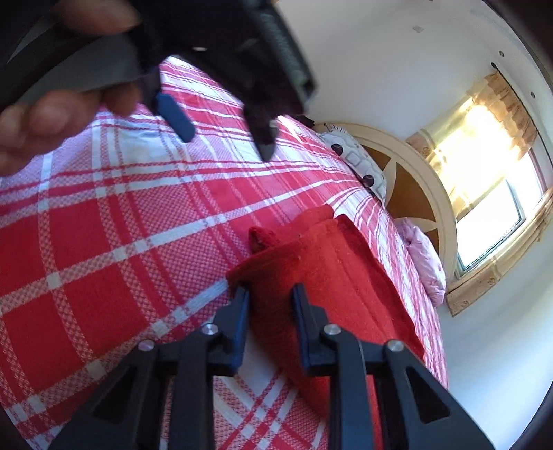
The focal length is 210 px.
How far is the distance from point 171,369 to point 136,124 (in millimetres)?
171

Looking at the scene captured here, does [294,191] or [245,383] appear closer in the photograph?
[245,383]

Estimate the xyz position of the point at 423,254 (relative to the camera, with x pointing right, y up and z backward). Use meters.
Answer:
(0.958, -0.110, -1.076)

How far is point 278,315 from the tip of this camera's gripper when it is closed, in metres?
0.019

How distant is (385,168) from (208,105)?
158.6 cm

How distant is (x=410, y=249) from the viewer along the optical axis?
107.8cm

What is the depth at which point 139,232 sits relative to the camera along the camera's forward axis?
0.095 meters

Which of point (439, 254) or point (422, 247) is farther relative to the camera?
point (439, 254)

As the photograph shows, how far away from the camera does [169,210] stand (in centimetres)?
11.7

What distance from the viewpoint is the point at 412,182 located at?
1.357 meters

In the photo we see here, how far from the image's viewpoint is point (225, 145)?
214 mm

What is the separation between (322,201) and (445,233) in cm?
165.4

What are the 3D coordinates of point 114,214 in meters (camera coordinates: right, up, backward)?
(-0.080, 0.011, -0.088)

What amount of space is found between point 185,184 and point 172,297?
0.083 metres

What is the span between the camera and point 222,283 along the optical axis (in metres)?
0.118

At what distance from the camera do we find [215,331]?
0.249 ft

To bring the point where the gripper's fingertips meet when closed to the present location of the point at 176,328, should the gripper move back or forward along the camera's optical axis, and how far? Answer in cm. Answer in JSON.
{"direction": "back", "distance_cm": 4.6}

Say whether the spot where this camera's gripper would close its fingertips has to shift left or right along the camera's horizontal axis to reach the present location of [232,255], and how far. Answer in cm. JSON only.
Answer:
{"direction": "left", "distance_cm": 2.6}

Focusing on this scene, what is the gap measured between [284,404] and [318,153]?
63.9cm

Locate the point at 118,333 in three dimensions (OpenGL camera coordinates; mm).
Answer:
(-62, -39, -63)

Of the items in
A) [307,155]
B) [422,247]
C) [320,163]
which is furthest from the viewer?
[422,247]

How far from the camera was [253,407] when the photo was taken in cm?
8.3

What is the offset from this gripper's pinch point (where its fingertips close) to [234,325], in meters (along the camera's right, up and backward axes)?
(-0.016, -0.001, 0.047)

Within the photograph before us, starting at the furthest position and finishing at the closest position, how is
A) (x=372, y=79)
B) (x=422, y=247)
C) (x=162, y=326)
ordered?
(x=372, y=79) → (x=422, y=247) → (x=162, y=326)

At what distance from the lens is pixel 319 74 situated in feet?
4.606

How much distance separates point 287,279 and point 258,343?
42 mm

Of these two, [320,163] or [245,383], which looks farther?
[320,163]
